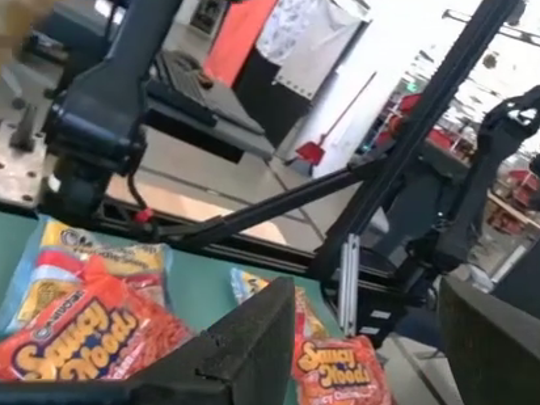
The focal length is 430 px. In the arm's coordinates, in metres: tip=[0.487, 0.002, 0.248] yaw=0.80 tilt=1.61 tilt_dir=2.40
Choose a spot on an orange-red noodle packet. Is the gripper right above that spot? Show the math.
Orange-red noodle packet: pixel (104, 332)
Going straight down, the gripper lands: below the image
Error right in the image ≈ -0.096 m
Error up in the image ≈ 0.173 m
Image right, in the arm's axes = (cos(yaw), sin(yaw)) = (cos(0.80), sin(0.80)) = (0.697, 0.717)
Image up, in the arm's axes = (-sin(yaw), cos(yaw)) = (-0.717, 0.697)
Move = error right * image right + error up * image up = -0.096 * (0.697, 0.717) + 0.173 * (-0.717, 0.697) = (-0.191, 0.052) m
Goal = tip + move = (0.487, 0.002) + (-0.191, 0.052) = (0.296, 0.054) m
Length of the move = sqrt((-0.191)^2 + 0.052^2) = 0.198 m
Lined up (within 0.02 m)? 0.198 >= 0.02, so no
